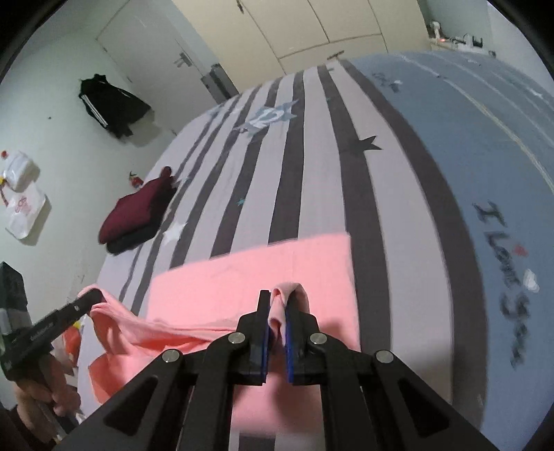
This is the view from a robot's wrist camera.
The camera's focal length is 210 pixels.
Distance of the surface at column 211, row 139 from camera < 30 cm? -> no
Quick one: depth of the surface at column 220, row 126? -> 65.0 cm
hey which is further back, the surface at column 152, row 144 or the surface at column 368, row 153 -> the surface at column 152, row 144
Checking: how far is the surface at column 339, row 333 from my camera right now? -> 17.2 cm
depth from camera for the surface at column 439, row 226 -> 17.6 cm
Where along the depth axis is the surface at column 341, row 275, counting from the camera? -> 20.1 cm
